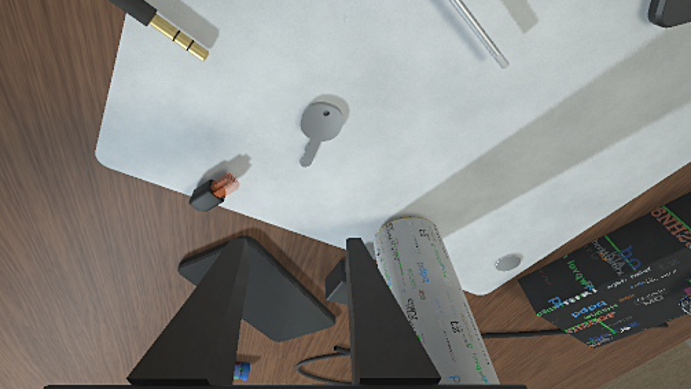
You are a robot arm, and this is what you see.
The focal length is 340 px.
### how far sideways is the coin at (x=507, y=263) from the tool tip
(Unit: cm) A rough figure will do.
Right by 18 centimetres

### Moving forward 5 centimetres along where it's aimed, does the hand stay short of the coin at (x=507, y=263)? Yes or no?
Yes

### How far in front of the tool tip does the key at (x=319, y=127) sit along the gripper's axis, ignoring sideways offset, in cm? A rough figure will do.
9 centimetres

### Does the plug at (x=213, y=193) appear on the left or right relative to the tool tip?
Left

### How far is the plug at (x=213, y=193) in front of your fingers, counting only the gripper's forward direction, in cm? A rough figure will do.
8 centimetres

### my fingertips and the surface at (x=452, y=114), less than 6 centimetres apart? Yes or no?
No

